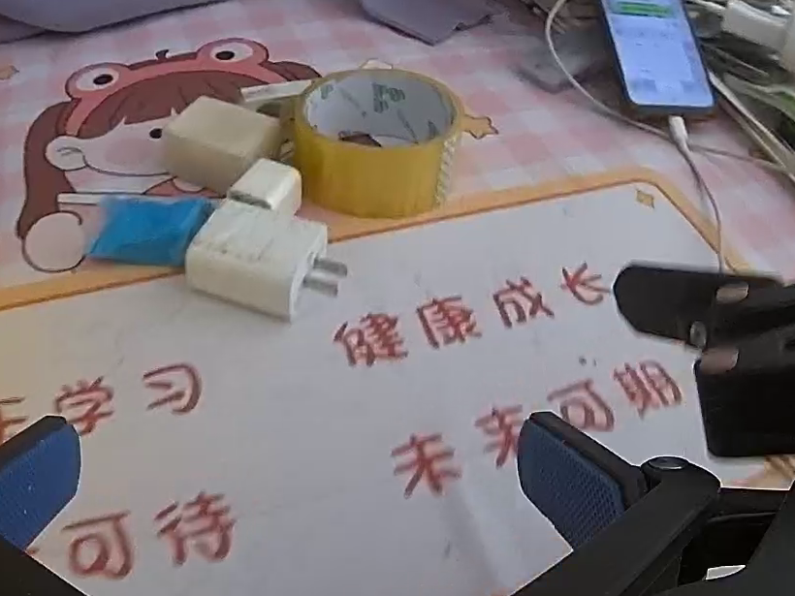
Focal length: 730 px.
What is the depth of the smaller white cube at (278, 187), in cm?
35.9
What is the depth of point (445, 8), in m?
0.551
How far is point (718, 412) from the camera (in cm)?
10.7
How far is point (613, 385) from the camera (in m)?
0.292
